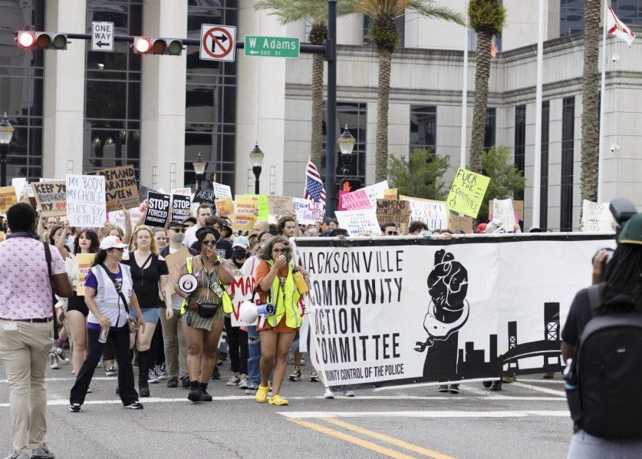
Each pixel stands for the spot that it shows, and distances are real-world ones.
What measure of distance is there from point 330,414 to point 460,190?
1123 cm

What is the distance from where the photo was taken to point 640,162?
5382 cm

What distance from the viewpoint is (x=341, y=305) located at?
12.3 m

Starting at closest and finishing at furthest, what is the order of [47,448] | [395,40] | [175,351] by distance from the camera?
[47,448] → [175,351] → [395,40]

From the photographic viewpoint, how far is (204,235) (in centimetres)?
1204

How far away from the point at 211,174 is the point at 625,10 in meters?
28.9

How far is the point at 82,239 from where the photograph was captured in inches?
552

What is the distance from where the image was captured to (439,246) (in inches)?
500

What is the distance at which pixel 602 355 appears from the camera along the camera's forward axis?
4.27m

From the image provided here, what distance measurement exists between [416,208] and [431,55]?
133 ft

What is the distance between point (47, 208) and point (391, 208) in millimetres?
6529

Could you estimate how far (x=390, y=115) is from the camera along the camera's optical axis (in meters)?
61.9

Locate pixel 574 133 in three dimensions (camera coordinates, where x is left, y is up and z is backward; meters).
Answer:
(-12.19, 4.58, -55.49)

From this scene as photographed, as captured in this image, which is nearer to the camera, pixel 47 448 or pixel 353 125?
pixel 47 448

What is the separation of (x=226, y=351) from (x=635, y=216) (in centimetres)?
1230

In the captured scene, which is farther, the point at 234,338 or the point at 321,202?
the point at 321,202

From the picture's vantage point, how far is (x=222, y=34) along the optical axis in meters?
21.2

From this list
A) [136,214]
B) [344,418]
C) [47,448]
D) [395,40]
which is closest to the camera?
[47,448]

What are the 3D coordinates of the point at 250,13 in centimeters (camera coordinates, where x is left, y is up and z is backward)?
(344, 1054, -5628)

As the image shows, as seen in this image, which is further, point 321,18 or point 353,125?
point 353,125

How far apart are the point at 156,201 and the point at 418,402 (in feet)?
26.6

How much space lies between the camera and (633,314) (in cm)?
432

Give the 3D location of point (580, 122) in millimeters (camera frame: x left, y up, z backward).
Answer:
(-12265, 5062, -54678)
